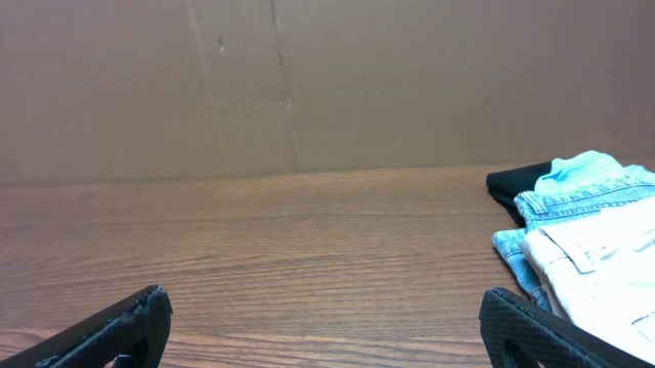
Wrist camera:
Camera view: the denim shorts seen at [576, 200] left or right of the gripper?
right

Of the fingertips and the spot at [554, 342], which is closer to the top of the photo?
the fingertips

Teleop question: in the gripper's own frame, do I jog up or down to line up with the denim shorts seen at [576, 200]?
down

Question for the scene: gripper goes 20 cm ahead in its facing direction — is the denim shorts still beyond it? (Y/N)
Y

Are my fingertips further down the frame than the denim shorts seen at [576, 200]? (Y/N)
Y

